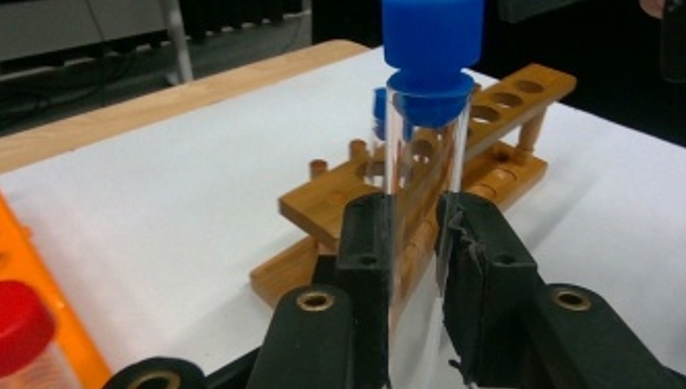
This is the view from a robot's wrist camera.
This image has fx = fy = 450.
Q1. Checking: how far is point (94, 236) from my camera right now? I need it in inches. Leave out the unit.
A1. 11.6

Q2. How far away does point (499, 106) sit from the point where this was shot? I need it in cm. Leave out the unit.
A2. 27.0

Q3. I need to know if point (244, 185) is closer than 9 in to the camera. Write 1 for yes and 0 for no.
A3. 0

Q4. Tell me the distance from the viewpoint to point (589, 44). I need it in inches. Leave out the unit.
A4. 34.0

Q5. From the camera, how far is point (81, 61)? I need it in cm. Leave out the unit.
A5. 199.7

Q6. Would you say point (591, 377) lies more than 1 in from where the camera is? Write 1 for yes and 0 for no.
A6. 1

